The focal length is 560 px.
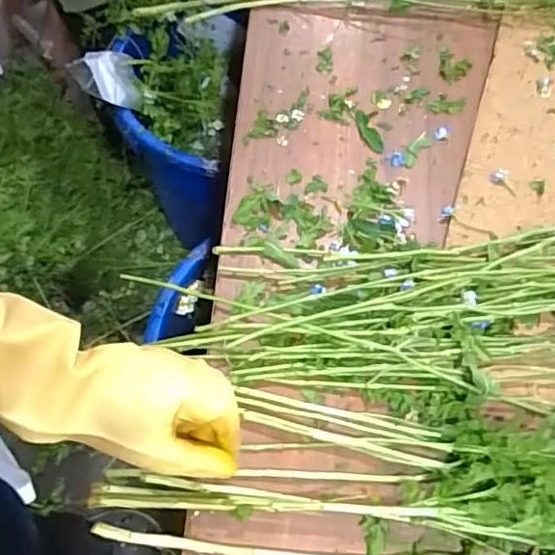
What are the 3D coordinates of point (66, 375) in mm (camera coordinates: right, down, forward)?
(-138, 63, 379)

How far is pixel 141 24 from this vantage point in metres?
1.034

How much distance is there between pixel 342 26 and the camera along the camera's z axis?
737mm

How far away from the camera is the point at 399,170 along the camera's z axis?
2.116 ft

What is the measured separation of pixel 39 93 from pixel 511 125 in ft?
4.300

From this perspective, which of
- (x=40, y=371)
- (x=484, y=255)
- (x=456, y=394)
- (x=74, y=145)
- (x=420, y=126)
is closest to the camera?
(x=40, y=371)

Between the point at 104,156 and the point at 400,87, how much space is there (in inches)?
36.04

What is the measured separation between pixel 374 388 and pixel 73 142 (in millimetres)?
1143

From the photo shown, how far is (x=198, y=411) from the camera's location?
16.49 inches

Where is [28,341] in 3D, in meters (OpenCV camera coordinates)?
(-0.160, 0.040, 0.371)

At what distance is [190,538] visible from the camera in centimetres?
47.8

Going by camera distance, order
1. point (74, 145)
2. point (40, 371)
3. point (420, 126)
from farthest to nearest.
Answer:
1. point (74, 145)
2. point (420, 126)
3. point (40, 371)

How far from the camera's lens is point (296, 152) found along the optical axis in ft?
2.117

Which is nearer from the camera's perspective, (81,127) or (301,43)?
(301,43)

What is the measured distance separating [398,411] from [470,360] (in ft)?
0.269

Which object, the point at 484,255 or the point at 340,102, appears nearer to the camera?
the point at 484,255

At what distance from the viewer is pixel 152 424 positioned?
0.408 meters

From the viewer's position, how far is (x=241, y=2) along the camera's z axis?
2.404 feet

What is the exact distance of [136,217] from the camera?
1411mm

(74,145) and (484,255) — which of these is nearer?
(484,255)

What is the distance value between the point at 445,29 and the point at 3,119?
1.203m

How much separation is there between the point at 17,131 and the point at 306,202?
1125mm

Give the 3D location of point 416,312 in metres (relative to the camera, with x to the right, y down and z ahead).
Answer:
(0.134, 0.032, 0.544)
